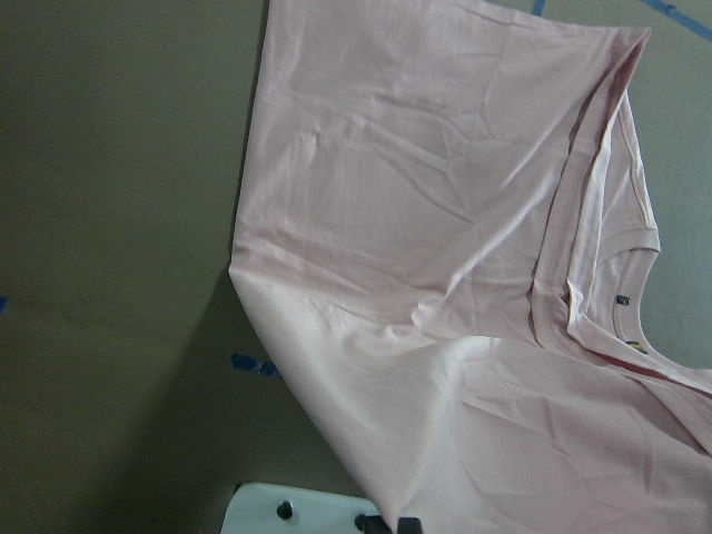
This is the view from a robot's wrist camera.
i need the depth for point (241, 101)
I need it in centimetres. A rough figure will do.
About 37 cm.
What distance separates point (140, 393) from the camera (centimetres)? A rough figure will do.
About 36 cm.
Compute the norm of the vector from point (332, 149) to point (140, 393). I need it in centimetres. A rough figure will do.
About 22 cm.
